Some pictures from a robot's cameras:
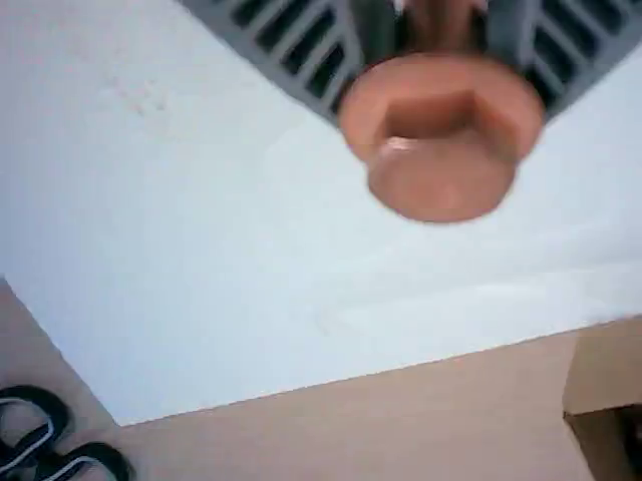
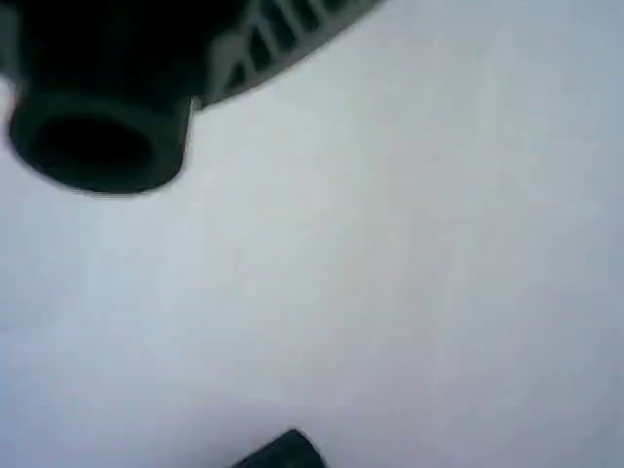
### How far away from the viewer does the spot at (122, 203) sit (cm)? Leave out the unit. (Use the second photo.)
25.1

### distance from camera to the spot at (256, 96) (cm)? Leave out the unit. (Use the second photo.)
23.5

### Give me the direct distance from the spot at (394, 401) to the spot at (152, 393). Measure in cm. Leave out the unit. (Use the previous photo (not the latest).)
13.4

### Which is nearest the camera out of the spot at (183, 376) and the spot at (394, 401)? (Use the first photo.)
spot at (183, 376)

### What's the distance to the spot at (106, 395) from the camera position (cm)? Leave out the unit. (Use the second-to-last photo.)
21.7

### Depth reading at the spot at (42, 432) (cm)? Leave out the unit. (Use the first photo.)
20.7

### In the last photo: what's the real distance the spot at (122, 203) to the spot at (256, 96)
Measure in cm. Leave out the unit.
9.7

